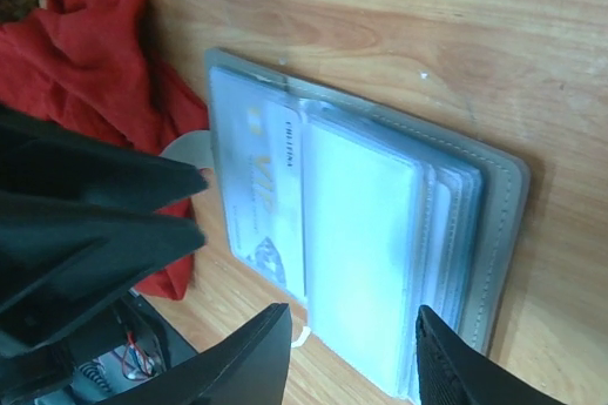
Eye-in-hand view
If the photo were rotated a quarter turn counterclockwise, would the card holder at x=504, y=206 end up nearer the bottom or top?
top
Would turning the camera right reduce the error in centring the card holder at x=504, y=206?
yes
